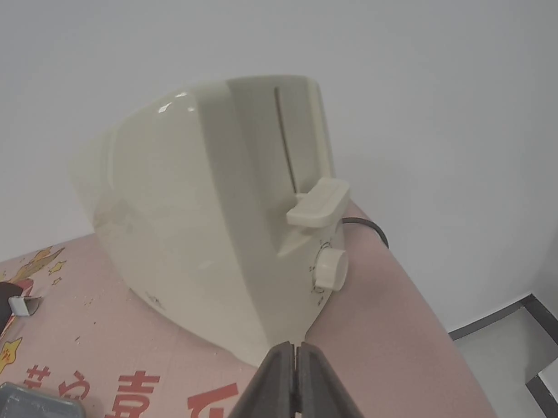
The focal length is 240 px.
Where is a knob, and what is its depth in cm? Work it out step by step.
Position in the image: (330, 273)
Edge pixels: (327, 289), (334, 248)
Span in pixels = sqrt((334 - 327)**2 + (289 - 248)**2) = 42 px
True span ~ 2.7 cm
Depth = focal length * true span / span in pixels = 240 * 2.7 / 42 = 15.4 cm
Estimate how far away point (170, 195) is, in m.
0.091
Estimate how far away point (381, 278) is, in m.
0.194
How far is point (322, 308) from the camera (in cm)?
16.6
